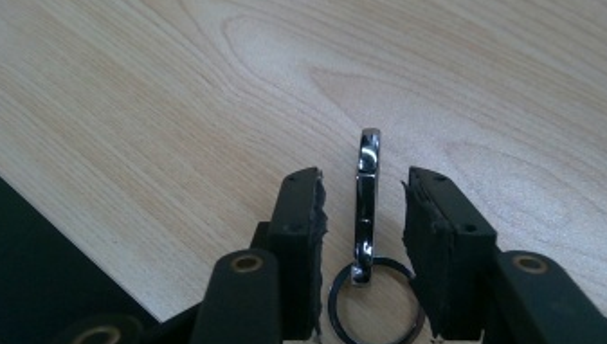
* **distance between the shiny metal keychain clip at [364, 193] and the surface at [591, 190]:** 82mm
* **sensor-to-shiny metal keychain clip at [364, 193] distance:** 101mm
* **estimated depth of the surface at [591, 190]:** 122mm
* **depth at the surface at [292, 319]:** 77mm
